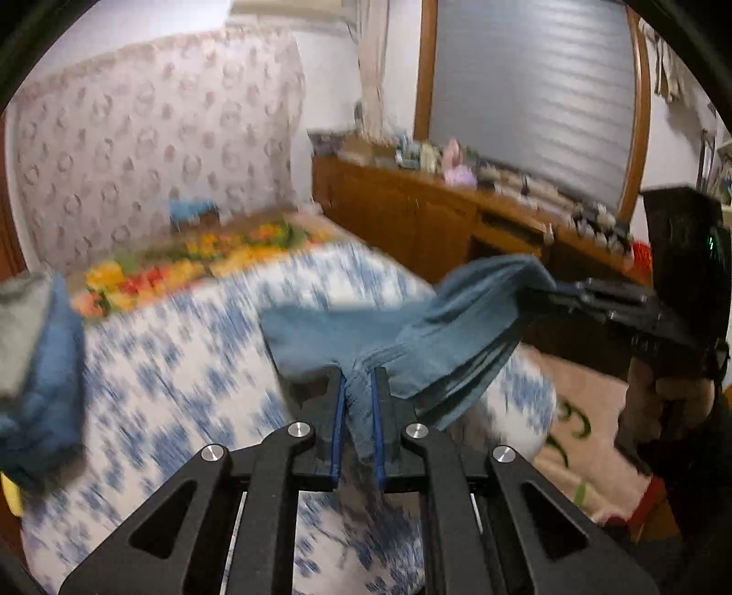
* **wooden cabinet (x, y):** (435, 220)
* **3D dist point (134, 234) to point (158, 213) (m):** 0.24
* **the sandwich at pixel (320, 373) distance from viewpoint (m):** sandwich not visible
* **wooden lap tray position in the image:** no wooden lap tray in view
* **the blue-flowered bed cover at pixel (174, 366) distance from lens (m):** 0.29
